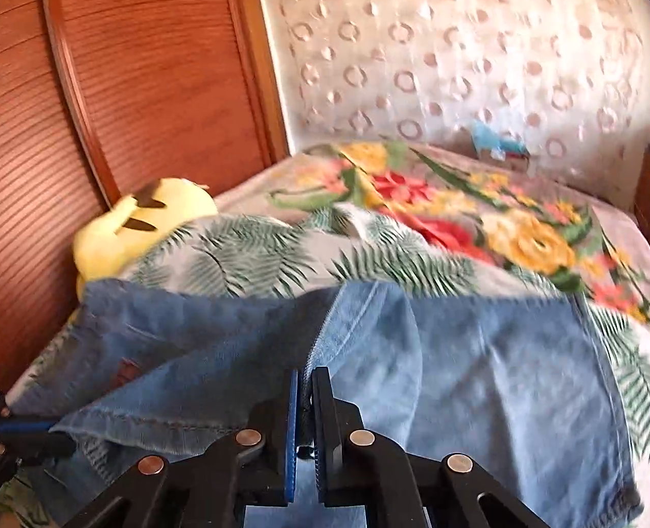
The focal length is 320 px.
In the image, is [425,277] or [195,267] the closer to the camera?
[425,277]

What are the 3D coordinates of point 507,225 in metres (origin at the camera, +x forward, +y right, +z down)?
(0.822, 0.543, -0.125)

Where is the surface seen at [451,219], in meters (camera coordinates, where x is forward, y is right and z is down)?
(0.869, 0.373, -0.137)

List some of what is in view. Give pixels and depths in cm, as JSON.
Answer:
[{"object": "flowered bedspread", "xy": [459, 214], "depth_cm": 88.4}]

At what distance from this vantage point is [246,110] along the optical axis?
1.077 m

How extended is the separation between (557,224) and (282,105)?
191.3 centimetres

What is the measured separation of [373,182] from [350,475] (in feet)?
3.472

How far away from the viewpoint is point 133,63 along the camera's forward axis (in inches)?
24.17

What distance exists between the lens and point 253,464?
0.216 ft

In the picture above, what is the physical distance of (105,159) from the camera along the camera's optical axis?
24.89 inches

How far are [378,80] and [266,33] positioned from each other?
0.815m

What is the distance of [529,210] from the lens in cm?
88.2

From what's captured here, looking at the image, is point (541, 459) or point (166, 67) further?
point (166, 67)

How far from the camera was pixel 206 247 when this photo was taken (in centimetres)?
39.6

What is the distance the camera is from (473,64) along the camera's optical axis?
136.9cm

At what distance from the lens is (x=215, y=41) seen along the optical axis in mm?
841

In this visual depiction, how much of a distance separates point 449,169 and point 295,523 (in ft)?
3.970

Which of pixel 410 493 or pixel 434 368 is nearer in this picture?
pixel 410 493
